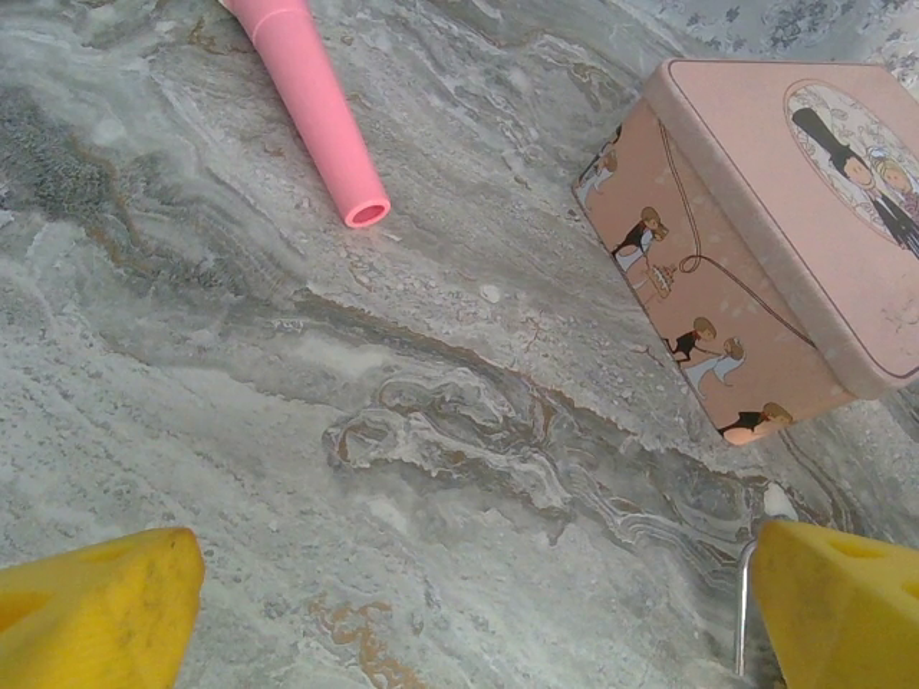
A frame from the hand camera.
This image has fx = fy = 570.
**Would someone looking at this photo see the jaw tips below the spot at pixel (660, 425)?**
Yes.

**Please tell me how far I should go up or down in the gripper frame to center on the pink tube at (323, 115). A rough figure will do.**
Up by 6 cm.

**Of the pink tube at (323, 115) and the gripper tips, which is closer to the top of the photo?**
The pink tube at (323, 115).

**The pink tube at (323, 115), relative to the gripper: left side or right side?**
Left.

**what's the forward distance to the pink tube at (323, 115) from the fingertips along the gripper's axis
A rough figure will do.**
20 cm.

